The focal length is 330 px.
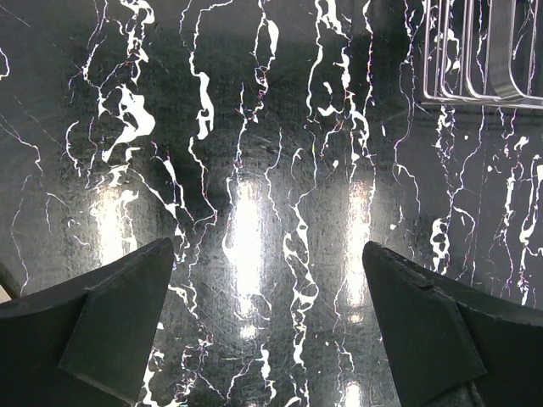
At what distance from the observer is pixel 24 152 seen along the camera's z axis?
23.2 cm

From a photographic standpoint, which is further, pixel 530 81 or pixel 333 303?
pixel 530 81

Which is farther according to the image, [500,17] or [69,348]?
[500,17]

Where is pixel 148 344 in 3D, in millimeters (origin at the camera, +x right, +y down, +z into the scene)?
(-46, 51, 121)

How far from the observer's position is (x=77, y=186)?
24.5cm

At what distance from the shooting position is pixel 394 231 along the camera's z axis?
13.12 inches

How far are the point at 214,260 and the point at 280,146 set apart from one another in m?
0.11

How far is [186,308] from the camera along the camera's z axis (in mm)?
280

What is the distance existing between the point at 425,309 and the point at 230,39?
0.25m

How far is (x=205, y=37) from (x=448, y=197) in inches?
11.15

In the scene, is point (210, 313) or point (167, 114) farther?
point (210, 313)

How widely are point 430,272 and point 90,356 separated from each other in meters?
0.10

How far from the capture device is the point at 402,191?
0.33 metres

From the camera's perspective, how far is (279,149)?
11.32 inches

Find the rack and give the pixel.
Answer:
(484, 59)

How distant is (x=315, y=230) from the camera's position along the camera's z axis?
1.007ft

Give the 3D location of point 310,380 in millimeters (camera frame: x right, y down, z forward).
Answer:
(38, 172, 325)

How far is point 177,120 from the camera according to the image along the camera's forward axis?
10.25 inches
